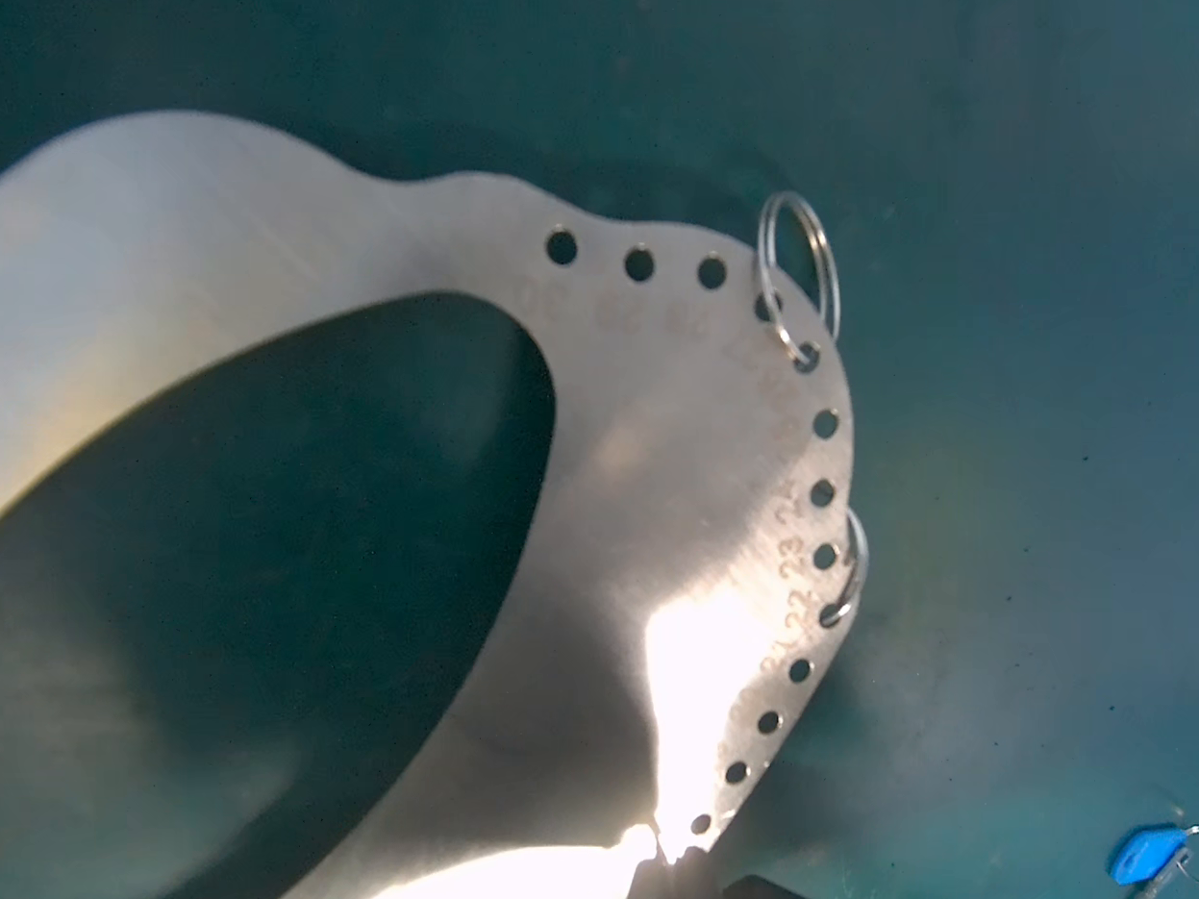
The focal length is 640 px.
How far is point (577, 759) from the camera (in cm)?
10.6
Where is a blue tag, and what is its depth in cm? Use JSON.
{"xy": [1152, 845], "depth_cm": 25.1}
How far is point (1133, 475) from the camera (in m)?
0.16
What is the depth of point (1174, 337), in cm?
14.7
